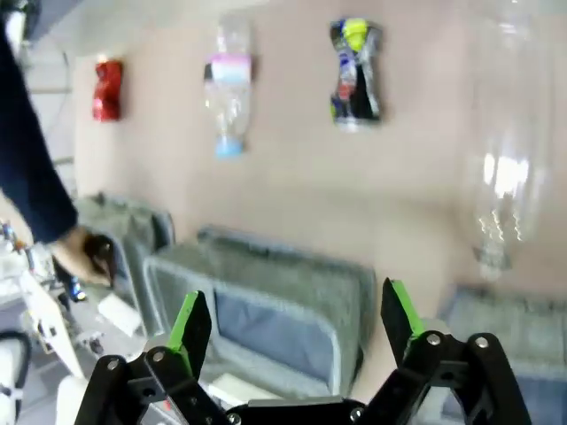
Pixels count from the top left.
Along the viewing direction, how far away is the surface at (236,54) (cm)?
33.7 centimeters or so.
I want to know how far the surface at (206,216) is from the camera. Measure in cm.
Around 42.1 centimeters.
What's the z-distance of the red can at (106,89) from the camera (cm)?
Around 44.3 centimeters.
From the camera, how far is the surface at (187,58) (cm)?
Close to 38.3 centimeters.
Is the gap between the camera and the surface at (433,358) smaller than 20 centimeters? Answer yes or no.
Yes.
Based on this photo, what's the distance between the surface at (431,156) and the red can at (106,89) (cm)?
Close to 48.9 centimeters.
